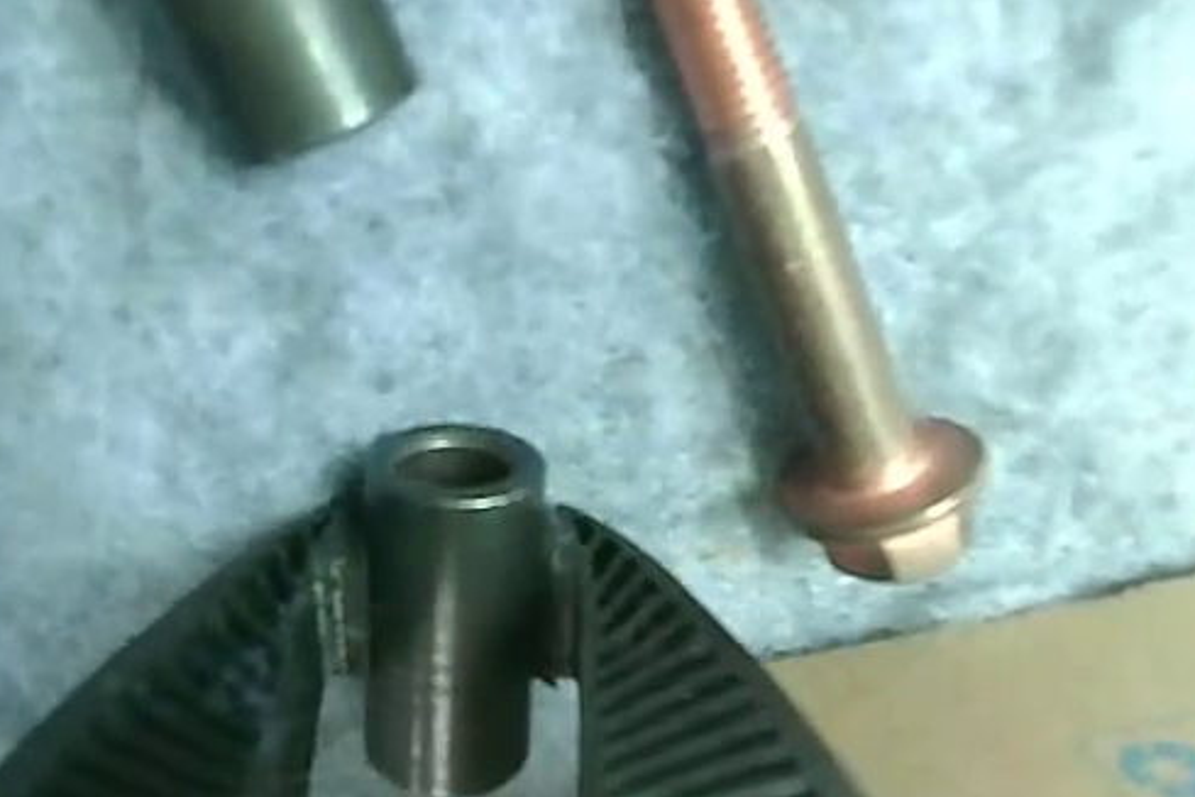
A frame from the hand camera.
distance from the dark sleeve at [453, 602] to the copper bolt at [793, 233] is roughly 4.5 cm
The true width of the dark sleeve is 1.8 cm.
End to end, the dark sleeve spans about 3.6 cm.
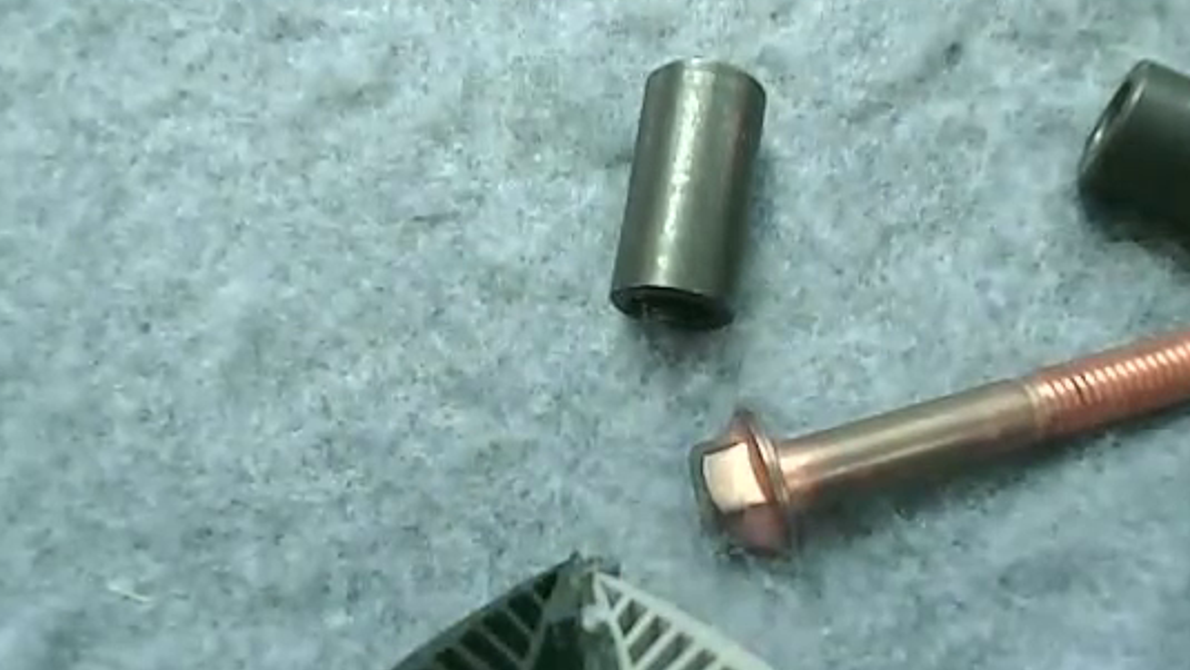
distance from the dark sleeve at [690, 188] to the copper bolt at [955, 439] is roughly 4.9 cm
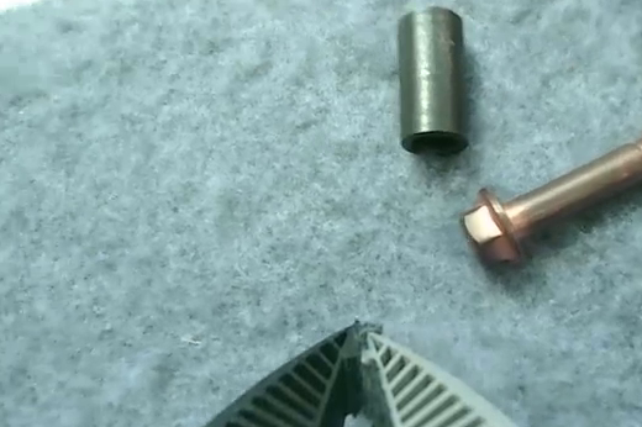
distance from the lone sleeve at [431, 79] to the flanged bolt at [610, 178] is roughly 4.9 cm
